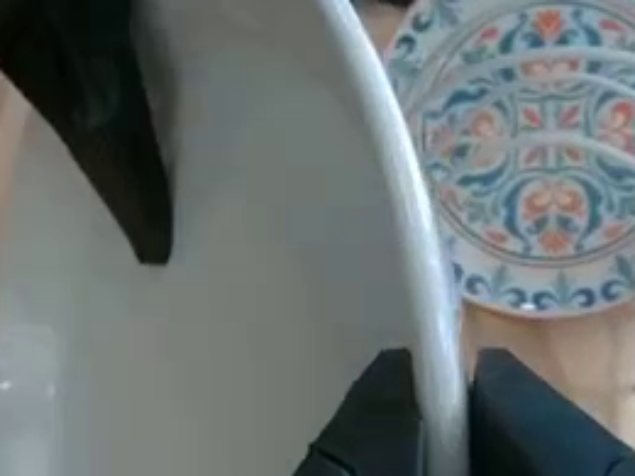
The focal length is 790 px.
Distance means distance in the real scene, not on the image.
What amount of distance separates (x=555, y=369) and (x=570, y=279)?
0.052 m

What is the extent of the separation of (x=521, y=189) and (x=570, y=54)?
7.7cm

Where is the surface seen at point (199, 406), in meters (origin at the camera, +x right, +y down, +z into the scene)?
(-0.026, 0.038, 0.183)

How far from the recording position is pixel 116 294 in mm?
218

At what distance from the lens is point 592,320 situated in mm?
467

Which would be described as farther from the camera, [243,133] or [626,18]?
[626,18]

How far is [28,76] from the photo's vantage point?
8.30 inches

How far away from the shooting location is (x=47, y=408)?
0.738 feet

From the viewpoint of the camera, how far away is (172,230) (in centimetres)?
20.2

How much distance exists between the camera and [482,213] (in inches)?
17.49

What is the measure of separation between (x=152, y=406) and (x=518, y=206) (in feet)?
0.960

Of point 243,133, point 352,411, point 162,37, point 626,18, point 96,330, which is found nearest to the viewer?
point 352,411

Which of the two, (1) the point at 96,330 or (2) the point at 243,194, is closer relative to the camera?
(2) the point at 243,194

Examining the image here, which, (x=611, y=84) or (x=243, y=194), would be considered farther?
(x=611, y=84)

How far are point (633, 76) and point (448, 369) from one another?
1.224 ft

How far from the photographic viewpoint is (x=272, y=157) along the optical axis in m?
0.156

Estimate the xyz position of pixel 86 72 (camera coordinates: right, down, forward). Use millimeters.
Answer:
(-53, -39, 192)

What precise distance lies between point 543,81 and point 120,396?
29.7cm

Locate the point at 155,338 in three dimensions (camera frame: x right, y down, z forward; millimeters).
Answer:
(-40, 25, 203)

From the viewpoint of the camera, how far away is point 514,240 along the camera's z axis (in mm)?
445

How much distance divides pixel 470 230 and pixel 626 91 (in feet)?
0.372

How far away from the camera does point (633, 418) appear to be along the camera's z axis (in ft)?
1.365

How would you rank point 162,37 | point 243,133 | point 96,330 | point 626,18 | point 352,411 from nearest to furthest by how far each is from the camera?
point 352,411 < point 243,133 < point 162,37 < point 96,330 < point 626,18
